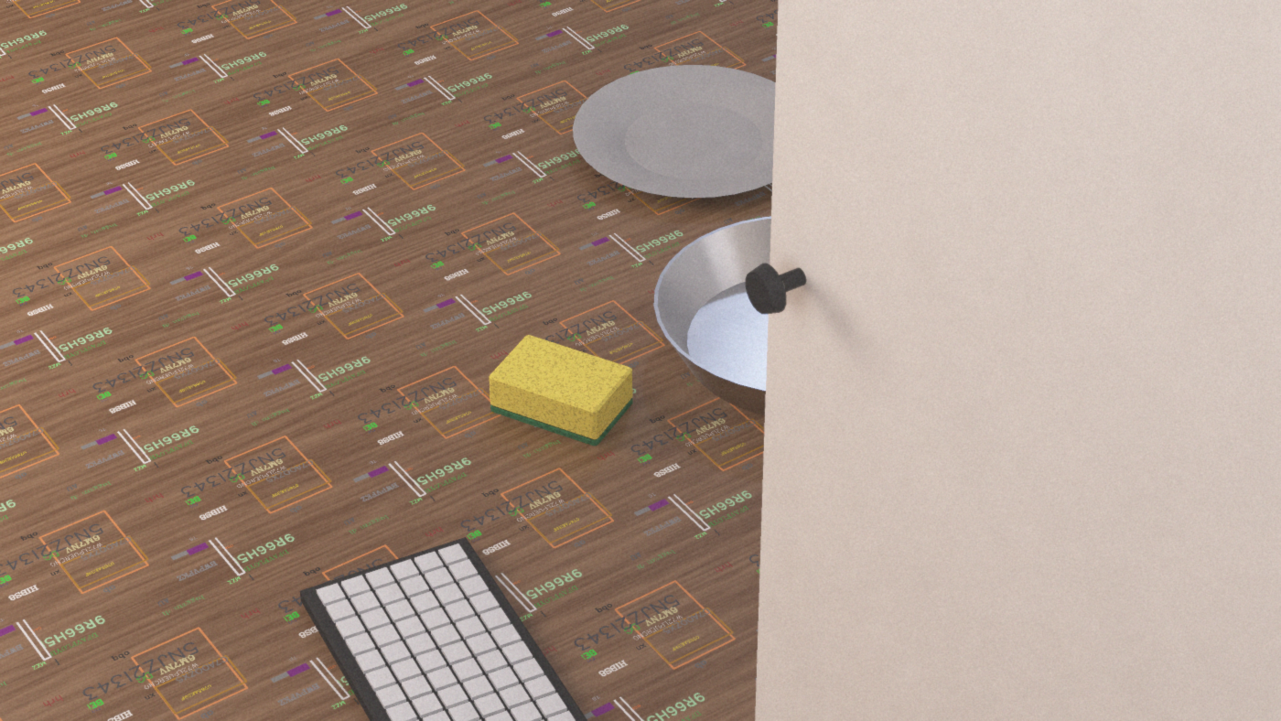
Could you estimate how far the sponge located at (561, 390) is from the camera? Reply in plain English.
The sponge located at (561, 390) sits about 2.08 meters away.
the plate located at (682, 131) or pixel (349, 643) nearer to camera
Reply in plain English.
Pretty sure it's pixel (349, 643).
How far off is pixel (109, 33) from whoever took this picture? Reply in plain English.
Roughly 2.57 meters from the viewpoint.
pixel (616, 150) further than 1.8 meters from cam
Yes
What's the range from the camera to pixel (510, 661)? Reply in plain English.
Somewhere near 1.87 meters.
